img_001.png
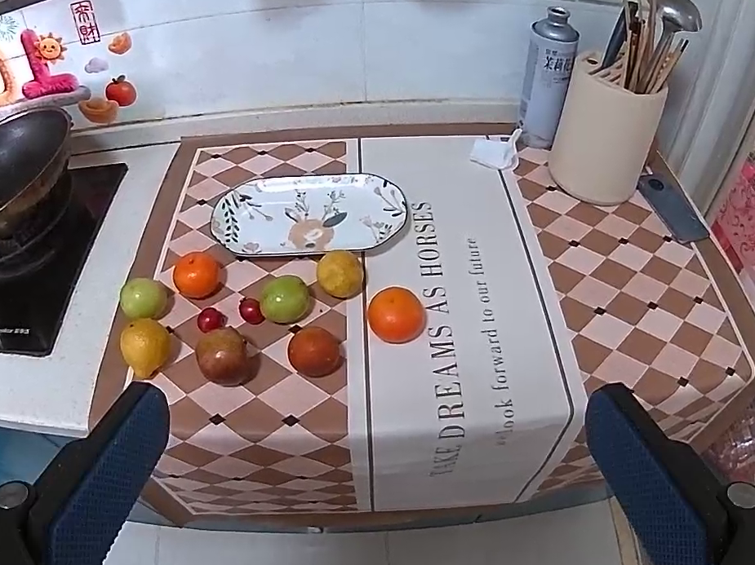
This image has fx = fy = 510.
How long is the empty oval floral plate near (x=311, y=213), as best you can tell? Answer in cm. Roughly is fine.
29 centimetres

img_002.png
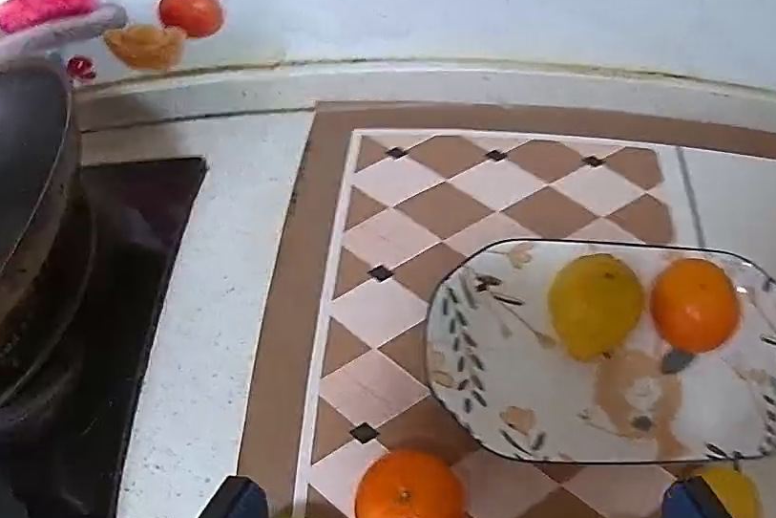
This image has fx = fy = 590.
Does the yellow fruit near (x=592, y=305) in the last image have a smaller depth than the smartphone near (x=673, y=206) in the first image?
Yes

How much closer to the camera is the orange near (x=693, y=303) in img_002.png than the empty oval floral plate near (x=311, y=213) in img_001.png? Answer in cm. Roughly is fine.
37 centimetres

